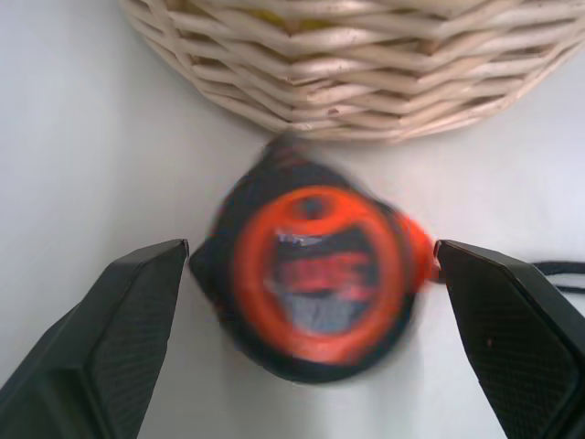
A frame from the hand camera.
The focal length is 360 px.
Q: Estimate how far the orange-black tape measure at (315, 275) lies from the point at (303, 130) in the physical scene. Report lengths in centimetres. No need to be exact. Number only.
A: 5
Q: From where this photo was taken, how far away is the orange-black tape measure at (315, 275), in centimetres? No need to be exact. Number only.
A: 8
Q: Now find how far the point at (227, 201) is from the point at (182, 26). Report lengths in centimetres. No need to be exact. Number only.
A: 5
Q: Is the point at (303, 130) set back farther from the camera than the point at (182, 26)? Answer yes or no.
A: yes
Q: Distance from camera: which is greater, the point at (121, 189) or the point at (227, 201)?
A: point at (121, 189)
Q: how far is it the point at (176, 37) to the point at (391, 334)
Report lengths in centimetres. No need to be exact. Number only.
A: 9
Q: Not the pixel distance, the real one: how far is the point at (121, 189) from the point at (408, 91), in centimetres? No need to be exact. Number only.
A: 10
